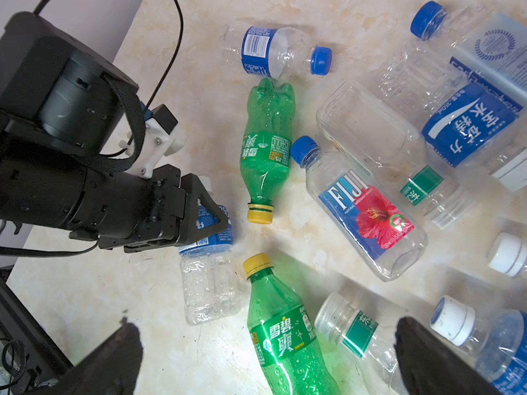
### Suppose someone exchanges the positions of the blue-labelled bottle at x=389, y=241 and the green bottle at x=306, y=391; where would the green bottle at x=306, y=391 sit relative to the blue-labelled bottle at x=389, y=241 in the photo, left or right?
Right

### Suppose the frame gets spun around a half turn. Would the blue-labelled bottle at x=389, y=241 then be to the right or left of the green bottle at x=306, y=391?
Left

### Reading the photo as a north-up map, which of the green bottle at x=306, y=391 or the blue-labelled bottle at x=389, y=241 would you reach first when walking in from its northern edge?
The blue-labelled bottle

